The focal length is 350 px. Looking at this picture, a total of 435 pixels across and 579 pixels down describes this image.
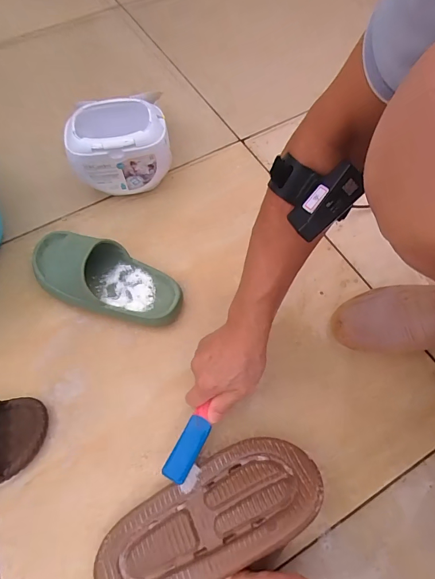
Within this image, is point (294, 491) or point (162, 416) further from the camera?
point (162, 416)

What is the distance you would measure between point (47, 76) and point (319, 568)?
1.405m

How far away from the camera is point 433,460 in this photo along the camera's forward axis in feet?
1.431

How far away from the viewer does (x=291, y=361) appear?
493mm

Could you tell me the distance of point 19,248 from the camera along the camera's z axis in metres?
0.594

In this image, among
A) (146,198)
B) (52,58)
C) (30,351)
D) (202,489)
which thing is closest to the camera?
(202,489)

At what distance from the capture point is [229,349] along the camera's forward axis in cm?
39.2

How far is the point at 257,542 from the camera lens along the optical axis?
0.351m

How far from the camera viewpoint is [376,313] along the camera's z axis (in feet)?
1.580

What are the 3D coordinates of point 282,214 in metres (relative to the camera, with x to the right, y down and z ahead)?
(0.064, -0.075, 0.349)

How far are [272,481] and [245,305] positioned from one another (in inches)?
7.65

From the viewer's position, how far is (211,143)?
0.680m

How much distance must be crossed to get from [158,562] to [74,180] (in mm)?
626

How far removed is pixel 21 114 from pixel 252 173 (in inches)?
42.36

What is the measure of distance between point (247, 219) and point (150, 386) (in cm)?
31.7

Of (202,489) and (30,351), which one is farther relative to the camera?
(30,351)

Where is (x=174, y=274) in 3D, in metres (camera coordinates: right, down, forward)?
(-0.070, -0.024, 0.564)

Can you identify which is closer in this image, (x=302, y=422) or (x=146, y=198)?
(x=302, y=422)

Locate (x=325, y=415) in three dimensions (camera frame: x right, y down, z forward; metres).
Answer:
(0.144, 0.168, 0.465)

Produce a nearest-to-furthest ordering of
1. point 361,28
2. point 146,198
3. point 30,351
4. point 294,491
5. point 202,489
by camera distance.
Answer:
point 294,491
point 202,489
point 30,351
point 146,198
point 361,28

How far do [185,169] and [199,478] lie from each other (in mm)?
520

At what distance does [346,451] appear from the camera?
0.442 metres

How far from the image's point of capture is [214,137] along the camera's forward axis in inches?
26.91
